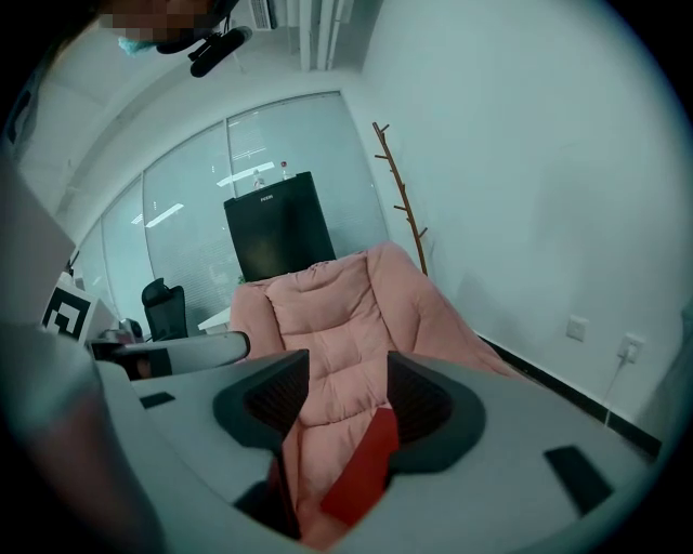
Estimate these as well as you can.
> is the surface at <434, 222> closer than 0.6 m to the camera
No
> Say the depth of the surface at <383, 129>.
It's about 0.925 m away.
> How far is the surface at <417, 184> from where the picture was taken?
It's 1.094 m away.
> How far from the camera would you say the surface at <238, 189> is?
The depth is 1.032 m.
> What's nearer the camera in this picture, the surface at <322, 147> or the surface at <401, 329>?
The surface at <401, 329>, it seems.
> depth of the surface at <361, 210>
Maybe 1.205 m.
